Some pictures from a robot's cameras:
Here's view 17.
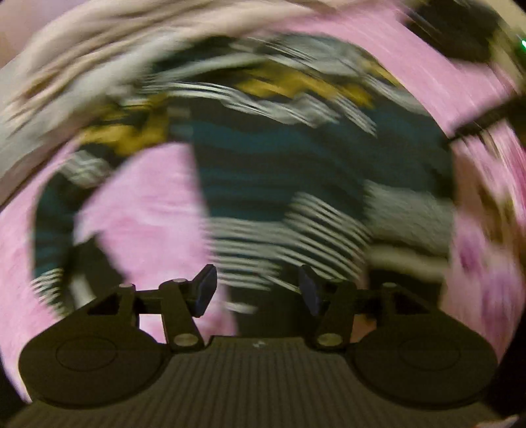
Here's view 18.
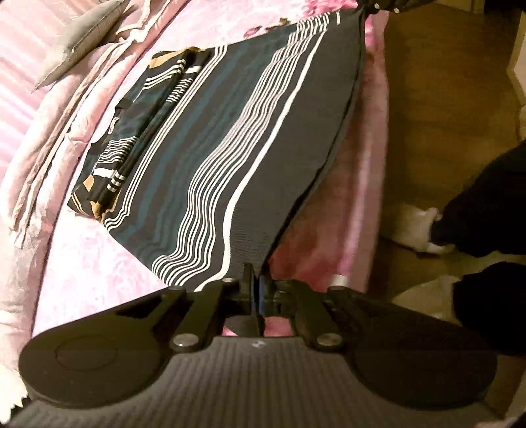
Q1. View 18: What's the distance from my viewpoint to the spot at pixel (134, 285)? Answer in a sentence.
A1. It's roughly 340mm from the lens.

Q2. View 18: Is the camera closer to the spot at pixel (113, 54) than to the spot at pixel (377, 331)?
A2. no

